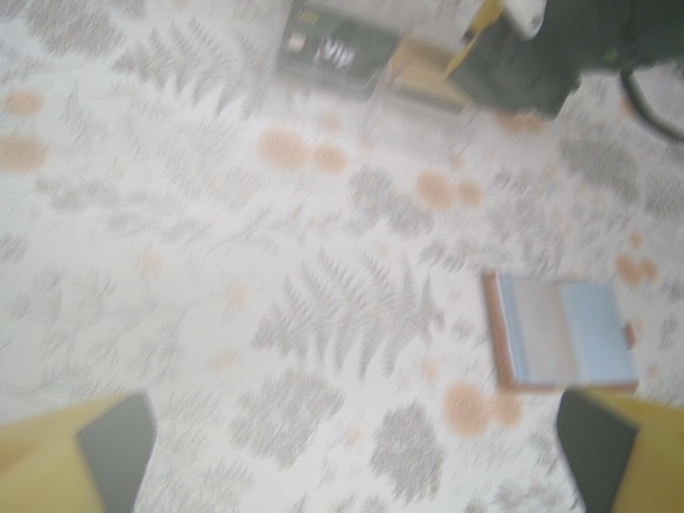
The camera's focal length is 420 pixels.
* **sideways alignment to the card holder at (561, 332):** Right 19.0 centimetres.
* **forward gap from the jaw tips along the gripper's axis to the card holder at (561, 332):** 23.4 centimetres.
